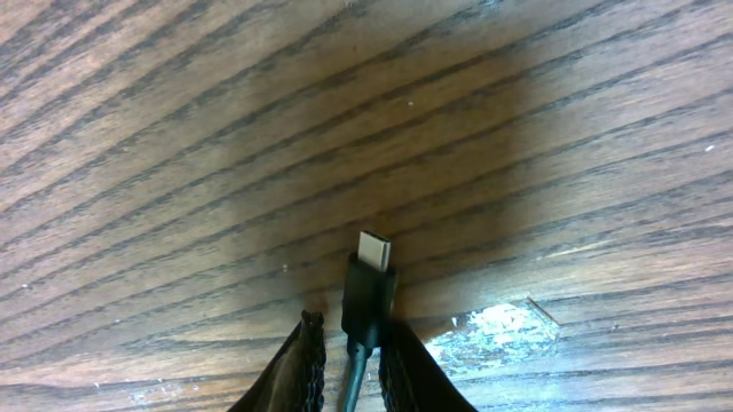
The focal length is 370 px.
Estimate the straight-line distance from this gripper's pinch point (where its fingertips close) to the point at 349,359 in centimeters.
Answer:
1.1

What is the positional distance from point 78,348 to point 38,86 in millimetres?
79

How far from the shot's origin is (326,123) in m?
0.080

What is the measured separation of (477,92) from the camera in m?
0.074

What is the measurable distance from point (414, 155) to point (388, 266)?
2.7 centimetres

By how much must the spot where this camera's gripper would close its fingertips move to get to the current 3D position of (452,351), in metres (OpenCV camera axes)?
(0.024, 0.003, 0.002)

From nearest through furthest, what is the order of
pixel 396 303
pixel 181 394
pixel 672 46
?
pixel 672 46, pixel 396 303, pixel 181 394

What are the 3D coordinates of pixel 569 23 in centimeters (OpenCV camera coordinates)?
(3.8, -3.3, 6.8)

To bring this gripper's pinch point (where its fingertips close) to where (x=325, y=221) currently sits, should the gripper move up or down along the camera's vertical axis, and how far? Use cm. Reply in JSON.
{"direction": "up", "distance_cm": 3.1}

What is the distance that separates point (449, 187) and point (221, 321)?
72 millimetres

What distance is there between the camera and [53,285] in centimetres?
10.7

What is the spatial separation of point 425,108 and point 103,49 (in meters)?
0.072

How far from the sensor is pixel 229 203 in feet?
0.295

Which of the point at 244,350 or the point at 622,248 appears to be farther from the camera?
the point at 244,350

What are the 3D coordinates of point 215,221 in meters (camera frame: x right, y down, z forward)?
(-0.037, 0.004, 0.092)

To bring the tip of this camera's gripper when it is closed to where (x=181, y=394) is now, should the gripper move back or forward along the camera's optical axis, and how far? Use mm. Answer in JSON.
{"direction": "forward", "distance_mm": 21}

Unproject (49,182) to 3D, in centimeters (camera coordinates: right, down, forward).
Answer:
(-8.1, -0.6, 9.5)

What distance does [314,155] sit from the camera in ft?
0.272

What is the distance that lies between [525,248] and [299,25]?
0.068 metres

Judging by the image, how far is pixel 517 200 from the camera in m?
0.080

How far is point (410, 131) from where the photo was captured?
0.257 ft

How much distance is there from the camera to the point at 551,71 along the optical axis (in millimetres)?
71

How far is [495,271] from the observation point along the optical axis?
0.087m

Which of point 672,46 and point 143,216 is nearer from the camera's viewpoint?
point 672,46

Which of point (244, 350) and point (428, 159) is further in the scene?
point (244, 350)

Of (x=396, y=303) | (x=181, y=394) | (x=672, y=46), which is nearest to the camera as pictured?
(x=672, y=46)

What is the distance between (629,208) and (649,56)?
0.030 metres
